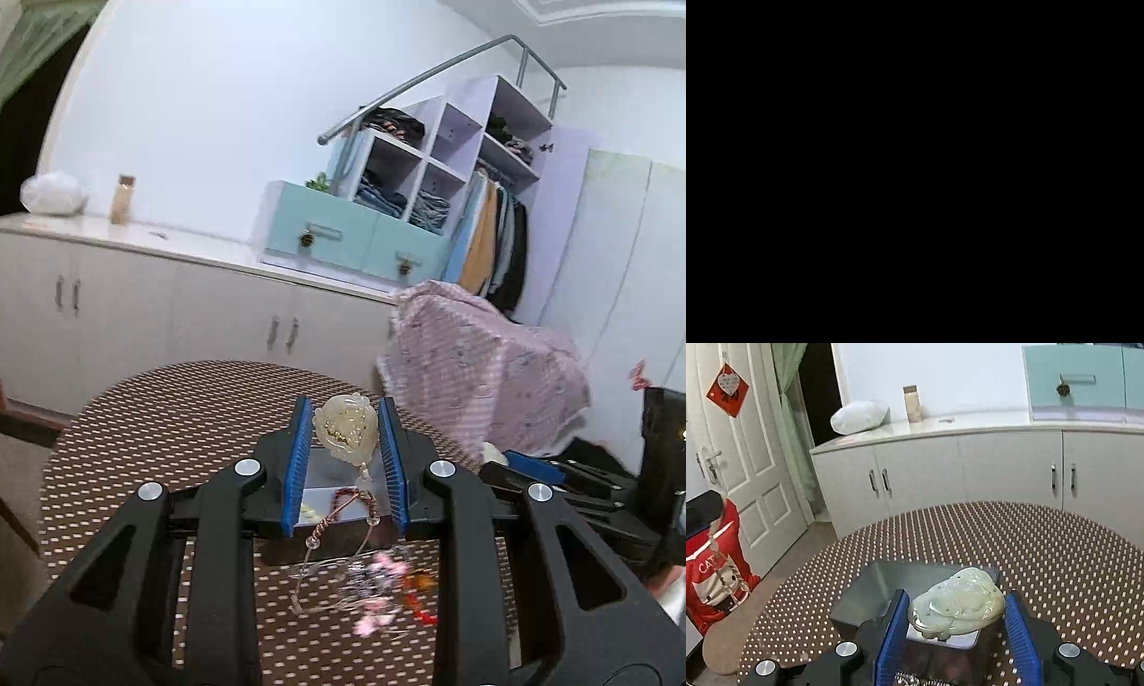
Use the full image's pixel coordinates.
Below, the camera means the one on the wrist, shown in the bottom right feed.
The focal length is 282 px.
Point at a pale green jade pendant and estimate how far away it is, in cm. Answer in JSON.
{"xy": [957, 605], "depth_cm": 11.7}
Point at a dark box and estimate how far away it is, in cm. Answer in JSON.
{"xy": [952, 654], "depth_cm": 19.4}
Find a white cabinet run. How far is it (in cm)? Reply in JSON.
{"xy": [980, 463], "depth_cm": 100.8}
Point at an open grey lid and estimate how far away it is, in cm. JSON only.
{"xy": [884, 591], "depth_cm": 25.5}
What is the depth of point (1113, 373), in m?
0.77
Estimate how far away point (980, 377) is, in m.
1.26
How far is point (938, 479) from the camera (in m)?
1.09
